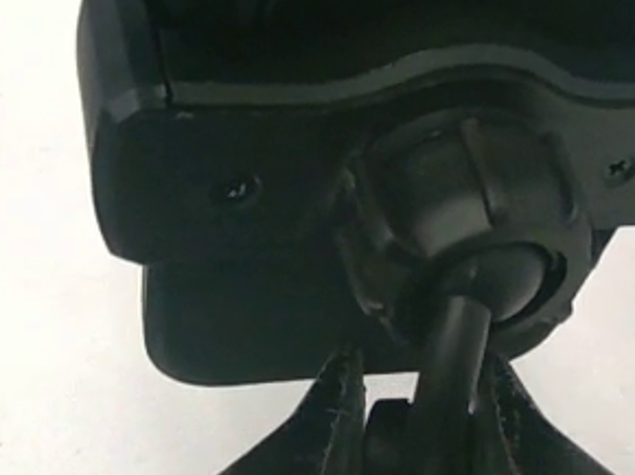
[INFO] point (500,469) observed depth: 9.6 cm
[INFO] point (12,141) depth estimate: 38.9 cm
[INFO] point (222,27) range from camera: 10.0 cm
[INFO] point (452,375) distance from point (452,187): 2.8 cm
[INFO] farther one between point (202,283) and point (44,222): point (44,222)
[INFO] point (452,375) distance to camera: 11.7 cm
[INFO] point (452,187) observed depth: 10.7 cm
